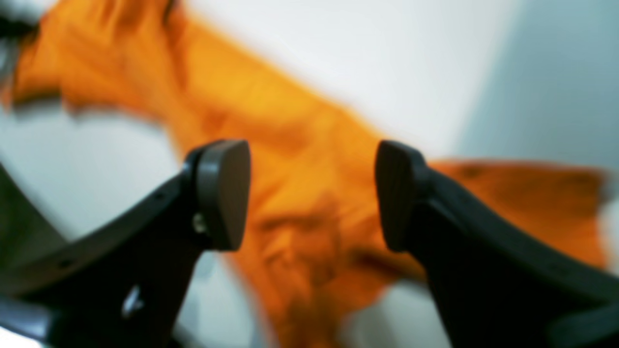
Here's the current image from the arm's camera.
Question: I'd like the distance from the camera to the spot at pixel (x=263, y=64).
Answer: about 23.8 cm

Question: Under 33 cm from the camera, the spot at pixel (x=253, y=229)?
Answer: yes

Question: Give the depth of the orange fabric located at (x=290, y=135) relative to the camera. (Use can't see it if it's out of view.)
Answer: about 22.0 cm

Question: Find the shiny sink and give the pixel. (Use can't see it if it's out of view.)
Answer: can't see it

